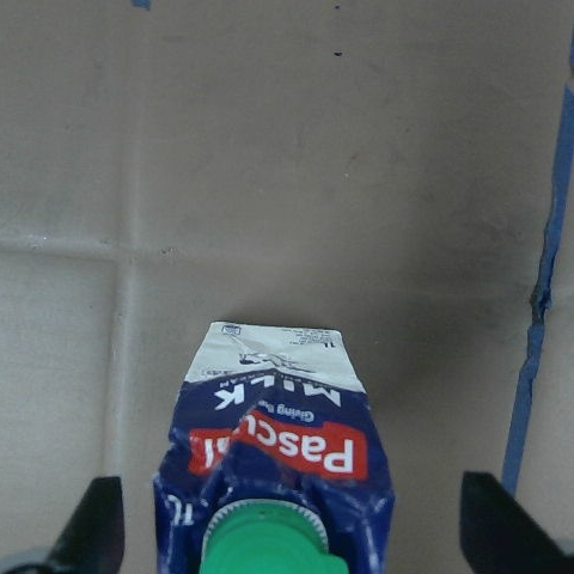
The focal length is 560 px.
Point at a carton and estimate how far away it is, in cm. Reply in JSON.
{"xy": [275, 478], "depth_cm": 14.4}
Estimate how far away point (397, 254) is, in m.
0.313
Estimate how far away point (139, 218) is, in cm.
31.6
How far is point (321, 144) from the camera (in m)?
0.306
